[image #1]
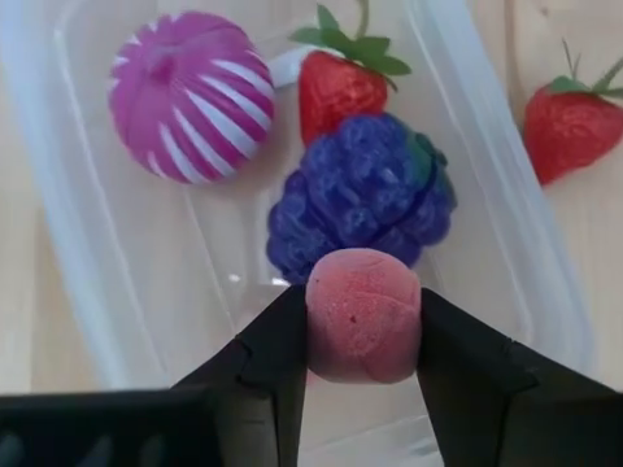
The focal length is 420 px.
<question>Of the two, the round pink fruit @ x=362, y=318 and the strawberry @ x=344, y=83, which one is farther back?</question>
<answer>the strawberry</answer>
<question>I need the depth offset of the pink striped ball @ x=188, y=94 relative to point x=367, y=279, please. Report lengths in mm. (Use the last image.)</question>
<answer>approx. 28 millimetres</answer>
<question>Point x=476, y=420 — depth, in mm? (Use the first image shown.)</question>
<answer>approx. 68 millimetres</answer>
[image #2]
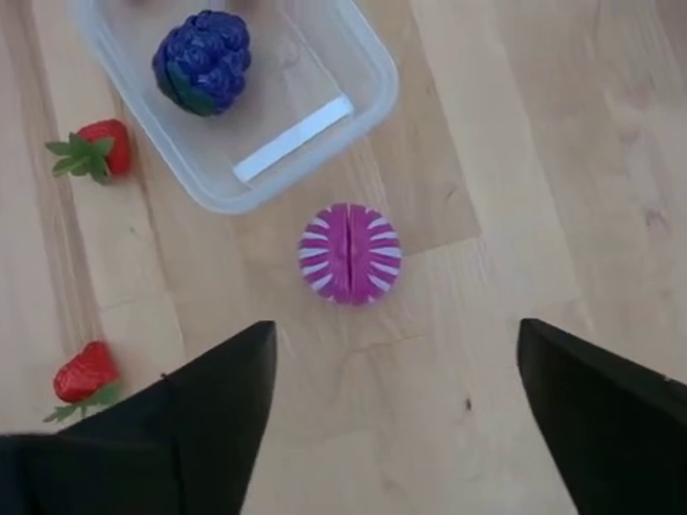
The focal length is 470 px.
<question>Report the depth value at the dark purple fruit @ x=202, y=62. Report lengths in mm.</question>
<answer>approx. 242 millimetres</answer>
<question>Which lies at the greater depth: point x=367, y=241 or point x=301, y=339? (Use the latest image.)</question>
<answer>point x=301, y=339</answer>
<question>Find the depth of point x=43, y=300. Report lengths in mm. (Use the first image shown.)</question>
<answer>approx. 169 millimetres</answer>
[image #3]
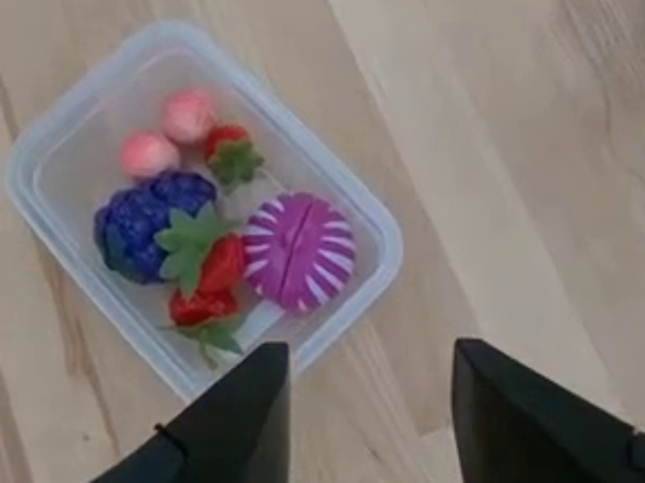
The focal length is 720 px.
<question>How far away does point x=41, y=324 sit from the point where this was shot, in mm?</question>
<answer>approx. 368 millimetres</answer>
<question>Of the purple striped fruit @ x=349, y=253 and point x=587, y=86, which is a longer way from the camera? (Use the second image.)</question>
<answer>point x=587, y=86</answer>
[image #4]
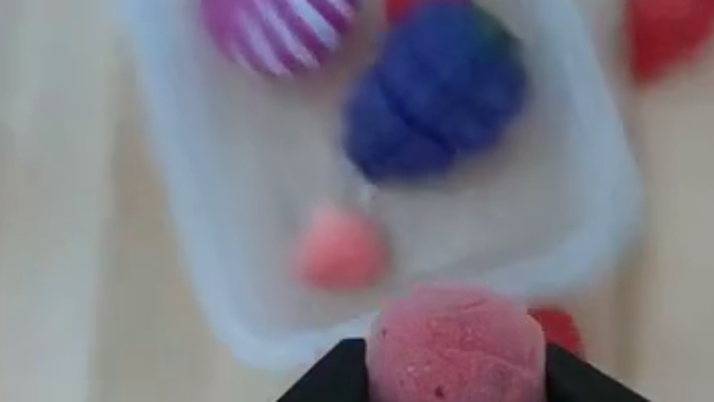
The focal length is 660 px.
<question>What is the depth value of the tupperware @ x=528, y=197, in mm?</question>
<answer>approx. 221 millimetres</answer>
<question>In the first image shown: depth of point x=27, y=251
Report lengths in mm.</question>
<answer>approx. 171 millimetres</answer>
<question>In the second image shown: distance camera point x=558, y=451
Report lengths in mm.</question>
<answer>approx. 87 millimetres</answer>
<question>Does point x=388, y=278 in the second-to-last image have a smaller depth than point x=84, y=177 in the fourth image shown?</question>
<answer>no</answer>
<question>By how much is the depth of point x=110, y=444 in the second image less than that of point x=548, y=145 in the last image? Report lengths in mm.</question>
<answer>174 millimetres</answer>
